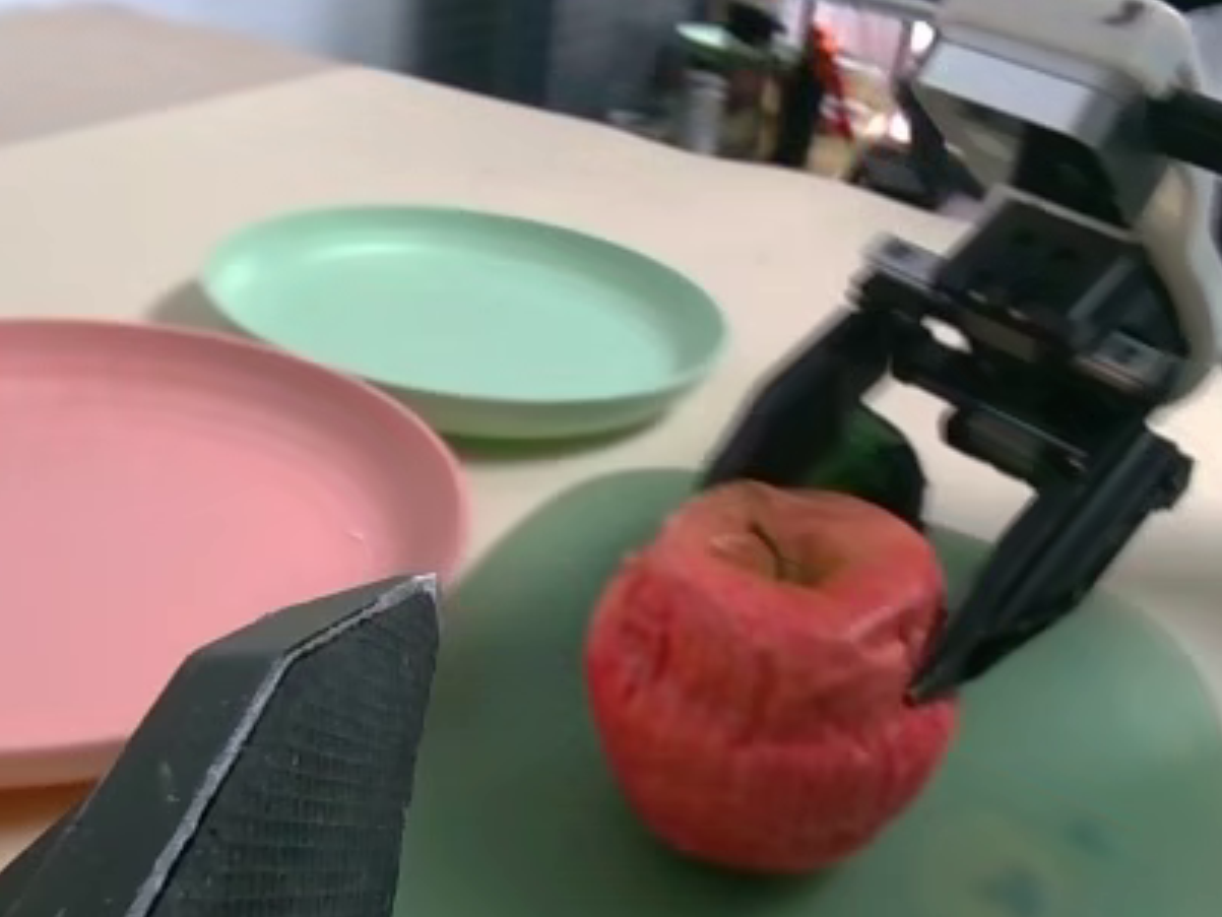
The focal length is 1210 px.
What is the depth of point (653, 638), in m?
0.229
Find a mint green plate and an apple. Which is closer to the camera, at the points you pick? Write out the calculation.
Mint green plate: pixel (519, 327), depth ~ 47.5 cm
Apple: pixel (763, 632), depth ~ 22.0 cm
Depths: 22.0 < 47.5
Closer to the camera: apple
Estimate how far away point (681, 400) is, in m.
0.458
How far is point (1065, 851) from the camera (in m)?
0.274
